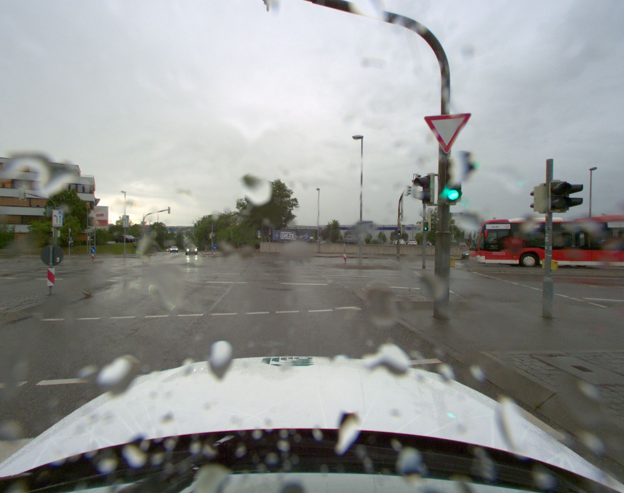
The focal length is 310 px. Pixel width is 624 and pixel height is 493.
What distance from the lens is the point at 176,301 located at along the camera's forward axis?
7.82 m

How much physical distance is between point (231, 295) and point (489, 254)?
58.5 feet

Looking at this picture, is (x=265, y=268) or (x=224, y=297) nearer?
(x=224, y=297)

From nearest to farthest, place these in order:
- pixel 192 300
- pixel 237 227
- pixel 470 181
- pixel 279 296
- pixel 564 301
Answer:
pixel 564 301 → pixel 470 181 → pixel 192 300 → pixel 279 296 → pixel 237 227

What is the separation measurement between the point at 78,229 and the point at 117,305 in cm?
5370

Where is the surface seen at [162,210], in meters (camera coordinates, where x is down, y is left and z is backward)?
(-4.71, 20.01, -39.87)

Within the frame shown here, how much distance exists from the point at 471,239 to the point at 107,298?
22.4 metres

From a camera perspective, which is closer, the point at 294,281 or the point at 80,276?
the point at 80,276

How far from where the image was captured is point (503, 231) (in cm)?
2066

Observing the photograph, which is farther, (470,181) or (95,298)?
(95,298)

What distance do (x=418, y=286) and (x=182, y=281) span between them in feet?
29.1

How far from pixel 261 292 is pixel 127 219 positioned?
115ft

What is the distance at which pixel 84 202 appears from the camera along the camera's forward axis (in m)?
52.5

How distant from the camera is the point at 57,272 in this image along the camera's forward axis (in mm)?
8124

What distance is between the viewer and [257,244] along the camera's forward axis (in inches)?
2049

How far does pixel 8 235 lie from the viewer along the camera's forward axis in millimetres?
46461

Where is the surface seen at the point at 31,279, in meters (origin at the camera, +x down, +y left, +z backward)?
(0.87, 7.58, -7.78)

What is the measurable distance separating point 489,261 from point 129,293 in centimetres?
2025

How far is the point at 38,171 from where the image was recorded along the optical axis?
174 feet

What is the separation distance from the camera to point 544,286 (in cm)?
312

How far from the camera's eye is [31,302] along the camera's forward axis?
302 inches

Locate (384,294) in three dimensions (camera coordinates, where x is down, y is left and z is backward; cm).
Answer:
(122, -181, -832)

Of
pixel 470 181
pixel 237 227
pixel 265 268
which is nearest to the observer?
pixel 470 181
